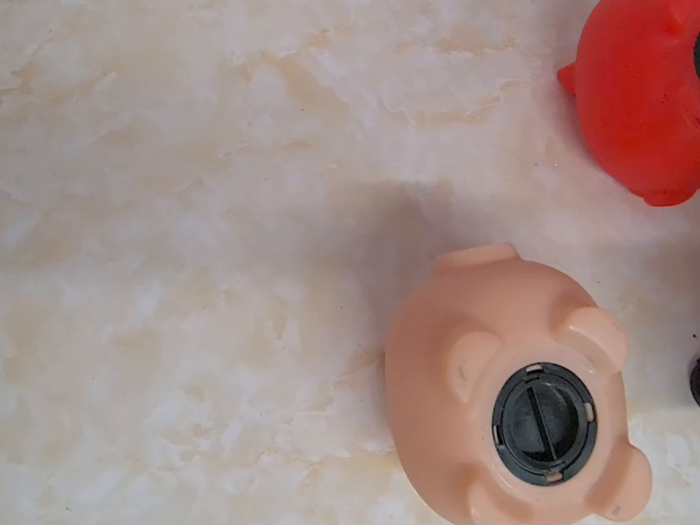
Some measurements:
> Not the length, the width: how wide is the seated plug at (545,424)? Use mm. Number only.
42
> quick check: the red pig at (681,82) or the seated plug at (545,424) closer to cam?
seated plug
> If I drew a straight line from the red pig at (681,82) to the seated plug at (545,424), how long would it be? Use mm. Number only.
172
